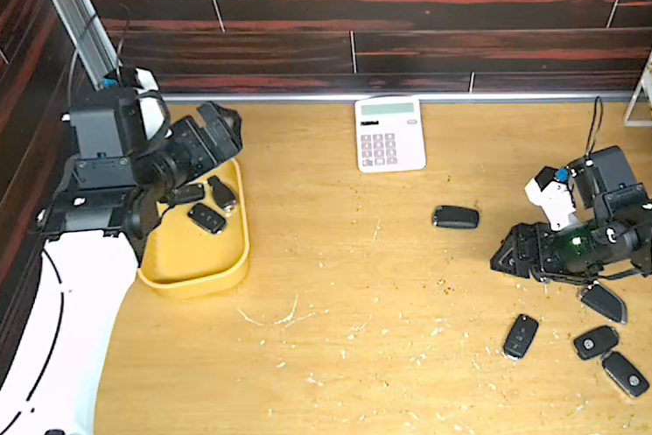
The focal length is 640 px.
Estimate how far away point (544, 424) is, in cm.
85.6
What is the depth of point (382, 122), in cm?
117.7
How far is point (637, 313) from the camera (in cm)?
94.9
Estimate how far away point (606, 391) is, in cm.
88.5
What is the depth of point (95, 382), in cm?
47.9
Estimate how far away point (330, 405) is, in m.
0.875
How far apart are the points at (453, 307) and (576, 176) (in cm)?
32.5
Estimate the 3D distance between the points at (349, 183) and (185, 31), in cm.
39.6
